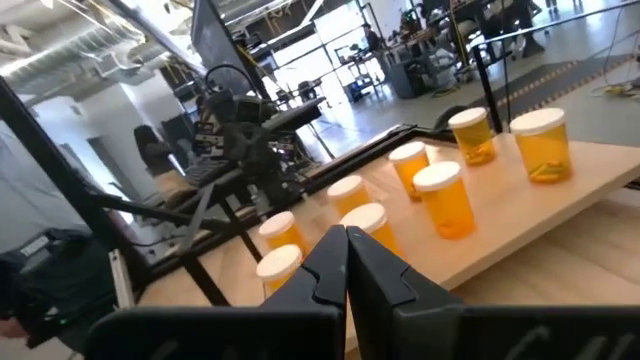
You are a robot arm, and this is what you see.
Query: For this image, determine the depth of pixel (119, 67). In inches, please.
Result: 150 inches
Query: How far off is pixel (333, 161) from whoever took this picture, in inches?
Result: 35 inches
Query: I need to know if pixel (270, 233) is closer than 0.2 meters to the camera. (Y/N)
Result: N
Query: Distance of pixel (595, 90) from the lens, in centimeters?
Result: 243 centimeters
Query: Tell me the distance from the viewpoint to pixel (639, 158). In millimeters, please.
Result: 303 millimeters
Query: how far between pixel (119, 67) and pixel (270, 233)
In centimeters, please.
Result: 436 centimeters
